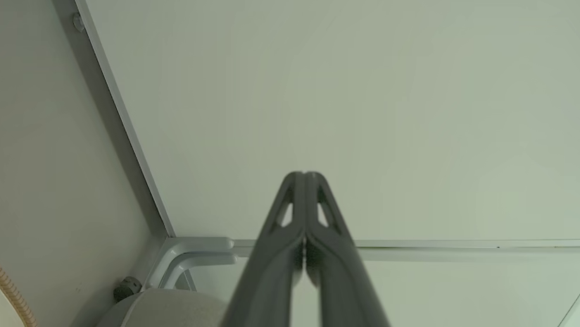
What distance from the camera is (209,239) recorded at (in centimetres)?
94.1

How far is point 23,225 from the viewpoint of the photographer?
0.581 meters

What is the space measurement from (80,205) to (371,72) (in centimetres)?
66.4

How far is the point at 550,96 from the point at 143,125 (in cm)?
83.4

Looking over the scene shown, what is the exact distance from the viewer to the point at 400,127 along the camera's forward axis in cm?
71.6

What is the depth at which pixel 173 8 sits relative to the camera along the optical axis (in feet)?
2.128

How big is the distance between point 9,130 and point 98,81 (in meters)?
0.219

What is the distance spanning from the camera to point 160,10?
0.651 meters

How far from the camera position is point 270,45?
0.669 m

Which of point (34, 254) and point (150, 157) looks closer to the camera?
point (34, 254)

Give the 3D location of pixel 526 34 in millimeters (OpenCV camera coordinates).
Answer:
(413, -226, 594)

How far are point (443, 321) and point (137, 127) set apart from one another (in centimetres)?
100.0

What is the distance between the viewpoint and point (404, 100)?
688 millimetres

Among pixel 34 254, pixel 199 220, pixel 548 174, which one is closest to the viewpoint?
pixel 34 254

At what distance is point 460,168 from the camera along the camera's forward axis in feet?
2.440

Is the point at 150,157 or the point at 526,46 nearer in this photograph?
the point at 526,46

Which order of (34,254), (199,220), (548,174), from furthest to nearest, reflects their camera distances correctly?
(199,220) → (548,174) → (34,254)

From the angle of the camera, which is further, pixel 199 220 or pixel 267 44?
pixel 199 220

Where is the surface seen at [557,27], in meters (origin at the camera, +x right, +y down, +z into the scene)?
(0.459, -0.234, 0.581)

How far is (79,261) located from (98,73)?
398mm

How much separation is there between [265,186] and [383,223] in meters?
0.312

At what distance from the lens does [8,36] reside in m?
0.591

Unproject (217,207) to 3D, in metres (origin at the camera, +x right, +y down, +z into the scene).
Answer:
(-0.186, 0.113, 0.878)
